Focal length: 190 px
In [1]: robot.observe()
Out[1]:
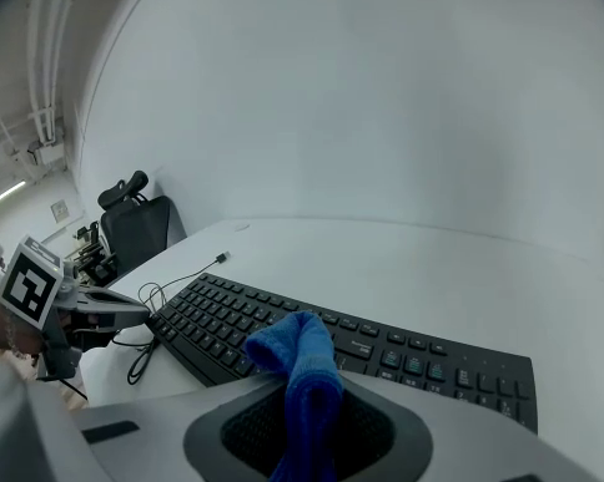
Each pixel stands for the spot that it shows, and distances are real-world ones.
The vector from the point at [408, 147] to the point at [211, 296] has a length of 46.2 cm.
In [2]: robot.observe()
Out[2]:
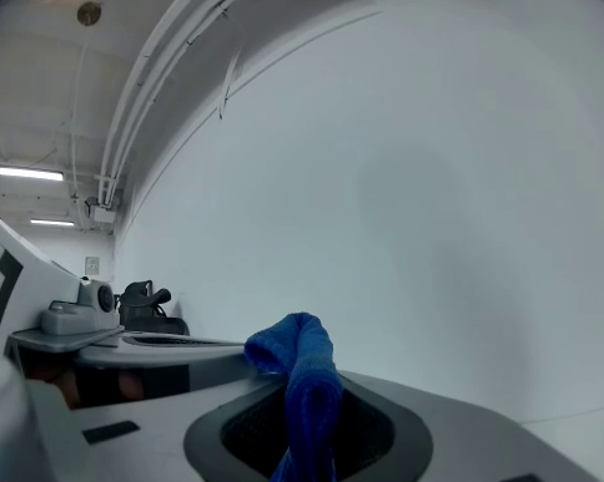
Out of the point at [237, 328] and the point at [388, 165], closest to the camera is the point at [388, 165].
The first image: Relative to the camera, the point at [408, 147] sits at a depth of 35.8 cm.
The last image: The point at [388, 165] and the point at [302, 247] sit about 28.8 cm from each other.
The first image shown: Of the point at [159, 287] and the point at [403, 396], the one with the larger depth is the point at [159, 287].
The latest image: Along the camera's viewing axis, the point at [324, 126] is 52.1 cm out.
